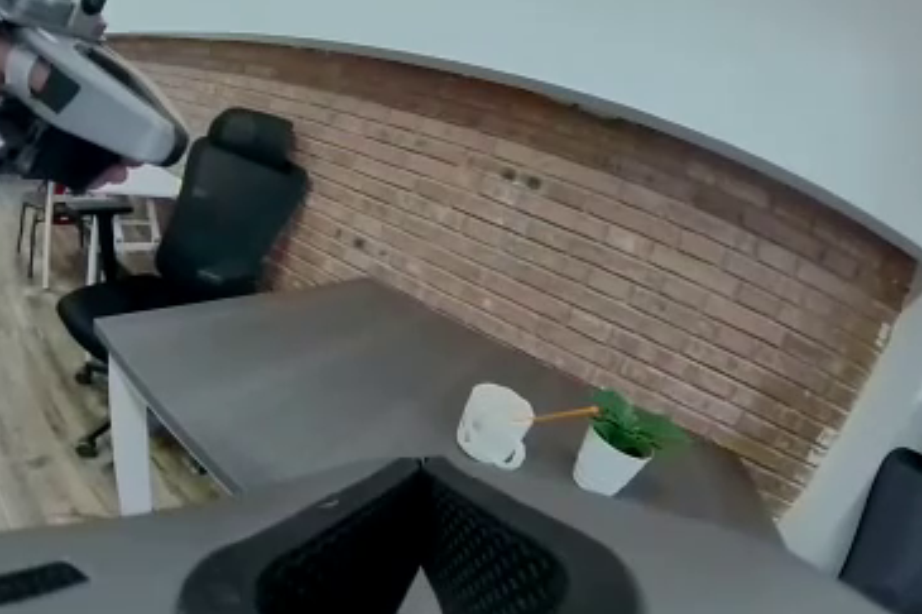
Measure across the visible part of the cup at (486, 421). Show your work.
Actual size ~ 9.1 cm
Opposite edges: (464, 415), (524, 433)
Size in the image = sqrt((524 - 464)**2 + (433 - 415)**2) = 63 px
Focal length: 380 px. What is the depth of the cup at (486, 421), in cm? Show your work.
Distance = focal length * actual size / size in the image = 380 * 9.1 / 63 = 54.9 cm
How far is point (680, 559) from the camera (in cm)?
41.1
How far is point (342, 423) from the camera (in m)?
0.521
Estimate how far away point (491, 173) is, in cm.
104.1
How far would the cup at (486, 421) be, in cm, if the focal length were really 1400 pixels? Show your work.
Distance = focal length * actual size / size in the image = 1400 * 9.1 / 63 = 202.2 cm
